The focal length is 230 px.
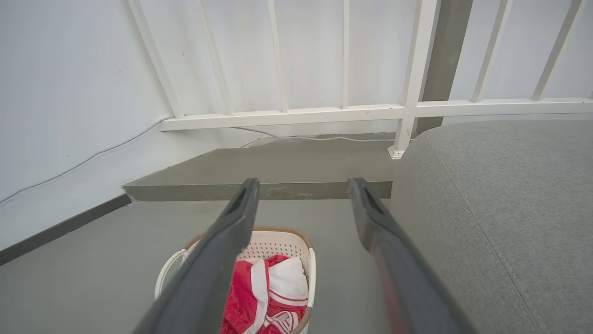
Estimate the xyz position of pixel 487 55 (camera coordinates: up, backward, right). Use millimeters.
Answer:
(310, -626, 540)

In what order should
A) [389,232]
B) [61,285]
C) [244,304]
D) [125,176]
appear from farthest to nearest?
[125,176]
[61,285]
[244,304]
[389,232]

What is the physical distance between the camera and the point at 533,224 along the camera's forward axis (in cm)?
22.7

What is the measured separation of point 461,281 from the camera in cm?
24.5

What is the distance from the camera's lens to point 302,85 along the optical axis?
0.938m

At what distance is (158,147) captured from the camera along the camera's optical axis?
83.6 cm

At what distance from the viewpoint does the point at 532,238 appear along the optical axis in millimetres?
217

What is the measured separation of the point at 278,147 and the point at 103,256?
674mm

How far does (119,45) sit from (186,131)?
1.097 ft

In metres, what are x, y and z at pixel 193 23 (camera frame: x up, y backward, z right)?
(0.472, -0.745, -0.348)

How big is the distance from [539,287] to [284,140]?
0.875 metres

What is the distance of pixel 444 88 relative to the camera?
2.809ft

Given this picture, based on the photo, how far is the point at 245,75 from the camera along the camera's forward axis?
91.7 cm

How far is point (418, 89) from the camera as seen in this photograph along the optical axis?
67.4 centimetres

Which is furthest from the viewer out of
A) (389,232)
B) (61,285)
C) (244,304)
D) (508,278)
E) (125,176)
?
(125,176)

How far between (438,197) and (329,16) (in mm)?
738

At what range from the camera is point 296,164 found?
81.9cm

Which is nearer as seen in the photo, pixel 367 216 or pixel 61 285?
pixel 367 216

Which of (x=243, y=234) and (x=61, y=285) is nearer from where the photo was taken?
(x=243, y=234)

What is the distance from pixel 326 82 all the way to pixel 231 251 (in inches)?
36.57

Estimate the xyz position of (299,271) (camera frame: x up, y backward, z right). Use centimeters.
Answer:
(-23.9, -50.8, 0.6)

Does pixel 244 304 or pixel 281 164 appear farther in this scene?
pixel 281 164

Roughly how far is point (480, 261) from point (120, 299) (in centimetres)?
73.8
